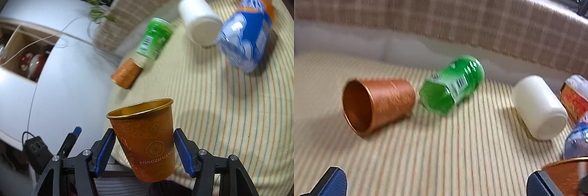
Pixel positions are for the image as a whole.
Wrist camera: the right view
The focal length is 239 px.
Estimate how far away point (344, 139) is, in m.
0.294
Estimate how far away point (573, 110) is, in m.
0.439
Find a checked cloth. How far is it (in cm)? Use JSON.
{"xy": [453, 12], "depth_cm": 44.0}
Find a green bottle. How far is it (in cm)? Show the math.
Location: (453, 90)
Opposite edges: (441, 70), (463, 101)
Size in pixels = √((463 - 441)² + (101 - 70)²) = 38 px
Real size ≈ 6.0 cm
Distance from the camera = focal length × real size / size in pixels = 239 × 6.0 / 38 = 37.7 cm
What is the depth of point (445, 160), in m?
0.303
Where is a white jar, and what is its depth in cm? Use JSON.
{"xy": [540, 107], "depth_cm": 34.9}
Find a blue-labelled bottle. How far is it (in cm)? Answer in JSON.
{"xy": [586, 134], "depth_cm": 30.3}
